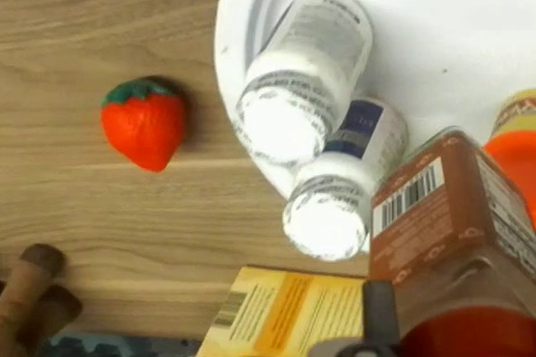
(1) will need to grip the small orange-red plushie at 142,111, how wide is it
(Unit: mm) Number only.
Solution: 45
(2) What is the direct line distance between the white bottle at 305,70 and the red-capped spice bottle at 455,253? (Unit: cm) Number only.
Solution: 13.1
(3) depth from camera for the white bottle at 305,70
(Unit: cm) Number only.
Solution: 27.2
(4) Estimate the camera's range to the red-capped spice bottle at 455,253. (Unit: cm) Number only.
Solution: 17.2
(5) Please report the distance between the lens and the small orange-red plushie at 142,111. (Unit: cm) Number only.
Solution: 35.4
